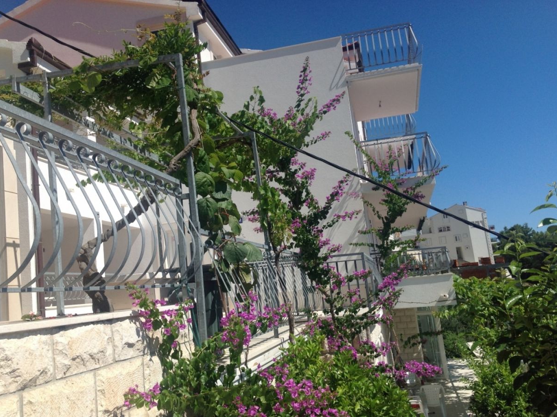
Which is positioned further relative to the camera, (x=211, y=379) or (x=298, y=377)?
(x=298, y=377)

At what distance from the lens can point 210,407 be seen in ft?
7.98

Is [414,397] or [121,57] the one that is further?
[414,397]

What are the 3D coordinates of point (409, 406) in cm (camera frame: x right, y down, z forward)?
(92, 140, 363)

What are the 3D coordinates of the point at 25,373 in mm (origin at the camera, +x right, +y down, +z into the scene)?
(-833, 546, 1676)

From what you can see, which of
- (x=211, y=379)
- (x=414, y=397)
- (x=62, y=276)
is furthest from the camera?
(x=414, y=397)

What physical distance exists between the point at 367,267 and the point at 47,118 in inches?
274

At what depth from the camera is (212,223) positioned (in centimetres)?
344

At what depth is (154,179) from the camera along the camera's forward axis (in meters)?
2.86

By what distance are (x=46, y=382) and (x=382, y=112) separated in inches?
550

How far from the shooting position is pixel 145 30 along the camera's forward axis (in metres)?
4.17

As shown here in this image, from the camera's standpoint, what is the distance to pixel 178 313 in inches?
104

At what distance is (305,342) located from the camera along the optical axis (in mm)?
3877

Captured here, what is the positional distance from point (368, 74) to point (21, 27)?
8.96 meters

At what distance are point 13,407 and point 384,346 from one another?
19.4 ft

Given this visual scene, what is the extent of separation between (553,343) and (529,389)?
15.0 inches

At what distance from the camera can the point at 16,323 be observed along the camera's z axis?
175cm

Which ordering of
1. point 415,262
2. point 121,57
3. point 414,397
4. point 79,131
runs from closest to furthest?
point 121,57 < point 79,131 < point 414,397 < point 415,262

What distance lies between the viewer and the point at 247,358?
334 cm

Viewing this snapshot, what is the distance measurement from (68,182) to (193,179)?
4751 mm

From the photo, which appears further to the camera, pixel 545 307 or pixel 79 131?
pixel 79 131

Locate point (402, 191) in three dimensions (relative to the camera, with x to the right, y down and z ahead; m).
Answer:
(2.87, -0.39, 11.88)

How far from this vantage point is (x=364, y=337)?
808 centimetres
